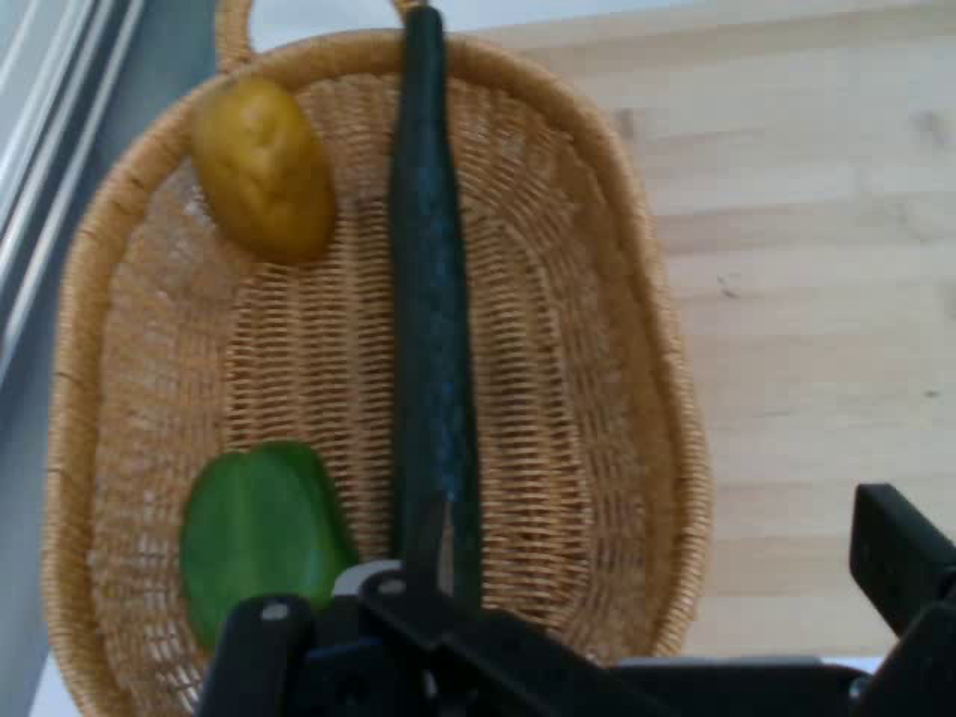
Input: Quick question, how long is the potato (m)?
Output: 0.090
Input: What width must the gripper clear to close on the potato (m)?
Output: 0.060
